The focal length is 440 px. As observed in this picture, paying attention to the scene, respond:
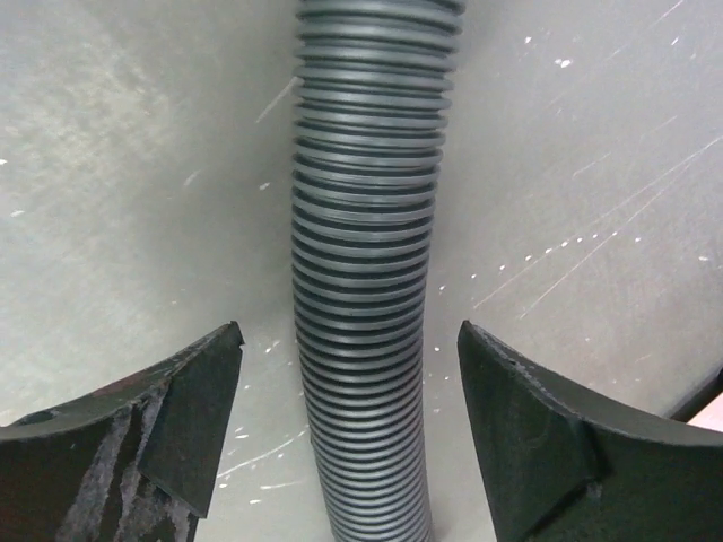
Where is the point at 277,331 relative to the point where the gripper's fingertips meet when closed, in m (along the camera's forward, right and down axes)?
(0.031, -0.030, 0.003)

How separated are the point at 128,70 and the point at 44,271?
7.2 cm

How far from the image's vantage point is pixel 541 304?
0.217 m

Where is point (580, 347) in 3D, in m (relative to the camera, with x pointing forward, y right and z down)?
(0.236, 0.118, 0.039)

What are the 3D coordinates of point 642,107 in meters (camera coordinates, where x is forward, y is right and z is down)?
(0.192, 0.123, -0.073)

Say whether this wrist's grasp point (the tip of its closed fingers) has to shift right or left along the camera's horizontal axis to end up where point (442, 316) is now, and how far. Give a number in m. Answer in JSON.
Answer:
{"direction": "right", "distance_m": 0.040}

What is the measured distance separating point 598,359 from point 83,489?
0.251m

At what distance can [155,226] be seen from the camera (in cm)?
15.1

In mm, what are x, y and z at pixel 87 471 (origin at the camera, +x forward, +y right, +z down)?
(62, -39, 28)

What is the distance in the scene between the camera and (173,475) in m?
0.093

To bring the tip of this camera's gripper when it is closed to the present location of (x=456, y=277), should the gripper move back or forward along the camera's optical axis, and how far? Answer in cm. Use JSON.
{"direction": "forward", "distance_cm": 4.7}

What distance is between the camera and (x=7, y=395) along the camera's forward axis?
0.158 m

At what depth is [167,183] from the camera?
14.7 centimetres

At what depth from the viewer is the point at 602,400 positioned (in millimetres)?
89

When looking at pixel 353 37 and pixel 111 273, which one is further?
pixel 111 273

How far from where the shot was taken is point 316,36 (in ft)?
0.411

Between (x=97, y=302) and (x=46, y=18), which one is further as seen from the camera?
(x=97, y=302)

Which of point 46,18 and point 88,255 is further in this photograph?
point 88,255

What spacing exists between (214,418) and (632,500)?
9.9 cm

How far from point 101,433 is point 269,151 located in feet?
0.358

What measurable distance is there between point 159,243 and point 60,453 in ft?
0.351

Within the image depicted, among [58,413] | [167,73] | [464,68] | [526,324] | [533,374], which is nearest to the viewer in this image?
[58,413]

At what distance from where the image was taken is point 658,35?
0.181 meters

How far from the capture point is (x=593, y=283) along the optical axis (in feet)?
0.730

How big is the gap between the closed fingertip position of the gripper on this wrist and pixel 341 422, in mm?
35

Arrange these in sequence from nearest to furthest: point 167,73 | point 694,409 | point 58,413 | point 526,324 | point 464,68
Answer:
point 58,413 → point 167,73 → point 464,68 → point 526,324 → point 694,409

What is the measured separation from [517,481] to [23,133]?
165mm
